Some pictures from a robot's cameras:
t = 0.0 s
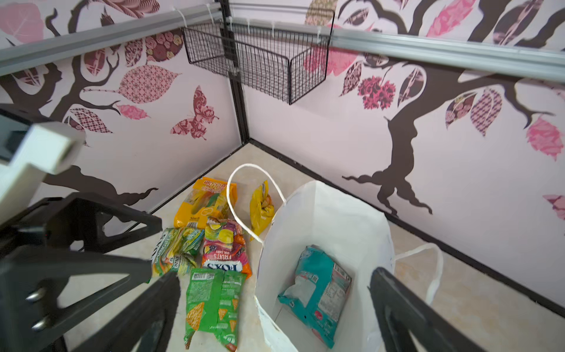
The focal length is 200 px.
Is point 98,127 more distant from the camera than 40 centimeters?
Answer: yes
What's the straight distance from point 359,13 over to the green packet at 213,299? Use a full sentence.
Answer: The segment joining point 359,13 and the green packet at 213,299 has a length of 63.6 centimeters.
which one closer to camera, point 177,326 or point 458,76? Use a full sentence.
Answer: In the depth comparison of point 177,326 and point 458,76, the closer one is point 458,76.
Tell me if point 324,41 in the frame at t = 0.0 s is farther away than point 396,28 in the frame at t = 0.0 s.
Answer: yes
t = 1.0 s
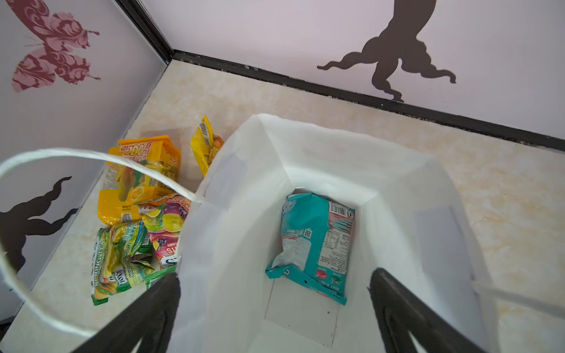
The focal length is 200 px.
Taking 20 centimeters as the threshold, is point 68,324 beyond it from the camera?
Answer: yes
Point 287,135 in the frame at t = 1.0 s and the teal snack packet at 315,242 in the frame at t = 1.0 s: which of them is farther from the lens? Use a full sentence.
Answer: Between point 287,135 in the frame at t = 1.0 s and the teal snack packet at 315,242 in the frame at t = 1.0 s, the one lying at greater depth is the teal snack packet at 315,242 in the frame at t = 1.0 s.
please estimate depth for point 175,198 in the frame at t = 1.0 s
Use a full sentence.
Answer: The camera sees point 175,198 in the frame at t = 1.0 s at a depth of 34.3 centimeters.
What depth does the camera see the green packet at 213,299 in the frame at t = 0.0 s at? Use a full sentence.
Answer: The estimated depth of the green packet at 213,299 in the frame at t = 0.0 s from the camera is 41.5 centimeters.
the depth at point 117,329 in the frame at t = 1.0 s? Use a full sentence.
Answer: Measured from the camera, point 117,329 in the frame at t = 1.0 s is 6.2 centimeters away.
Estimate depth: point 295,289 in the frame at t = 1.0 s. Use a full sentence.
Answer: From the look of it, point 295,289 in the frame at t = 1.0 s is 33.8 centimeters from the camera.
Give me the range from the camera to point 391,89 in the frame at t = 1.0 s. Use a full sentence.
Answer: The distance from the camera to point 391,89 in the frame at t = 1.0 s is 41.8 centimeters.
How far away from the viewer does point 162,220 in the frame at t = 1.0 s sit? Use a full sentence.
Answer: The range from the camera to point 162,220 in the frame at t = 1.0 s is 34.9 centimeters.
